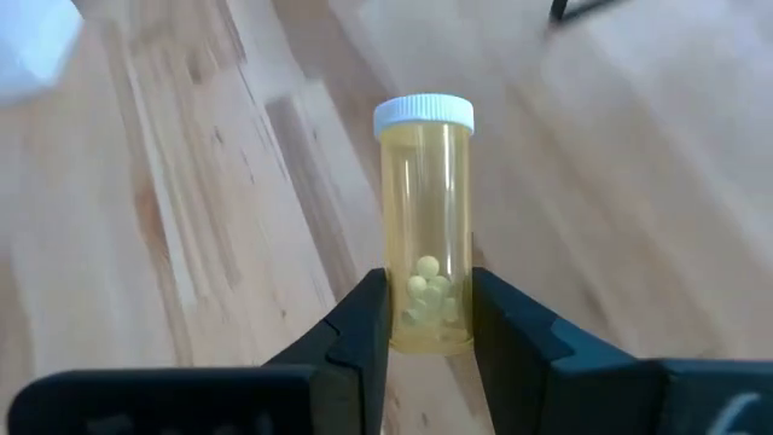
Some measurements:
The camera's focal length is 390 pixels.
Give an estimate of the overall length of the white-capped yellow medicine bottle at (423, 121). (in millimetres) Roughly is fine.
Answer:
66
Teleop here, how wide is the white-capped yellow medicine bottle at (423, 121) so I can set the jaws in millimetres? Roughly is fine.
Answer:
23
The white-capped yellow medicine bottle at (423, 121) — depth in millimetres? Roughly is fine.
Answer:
101
